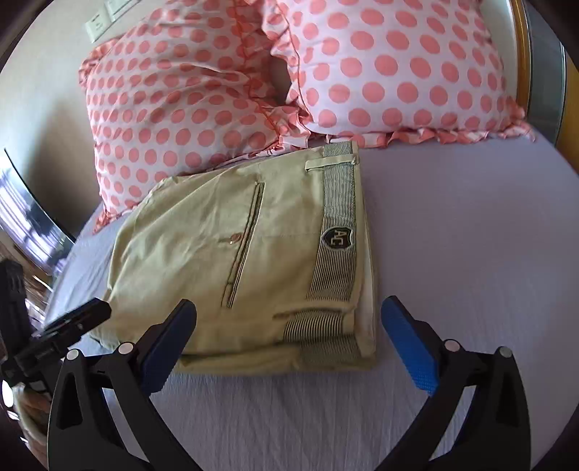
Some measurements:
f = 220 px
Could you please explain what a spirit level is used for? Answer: A spirit level is used to check whether a surface is perfectly horizontal or vertical.
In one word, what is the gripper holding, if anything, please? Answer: Nothing
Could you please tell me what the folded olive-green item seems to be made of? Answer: It seems to be made of woven fabric.
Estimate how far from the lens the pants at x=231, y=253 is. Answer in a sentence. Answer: That's 18.3 cm.
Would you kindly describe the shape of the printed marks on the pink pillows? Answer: Round dots
